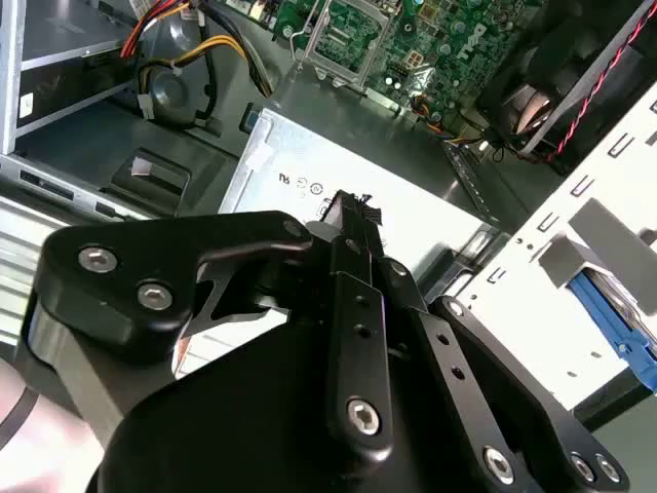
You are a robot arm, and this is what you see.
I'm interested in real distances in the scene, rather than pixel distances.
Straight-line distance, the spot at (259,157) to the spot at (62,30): six inches.
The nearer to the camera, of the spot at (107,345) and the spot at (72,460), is the spot at (107,345).
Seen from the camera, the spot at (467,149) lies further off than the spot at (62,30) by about three inches.
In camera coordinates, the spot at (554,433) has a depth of three inches.
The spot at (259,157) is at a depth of eight inches.
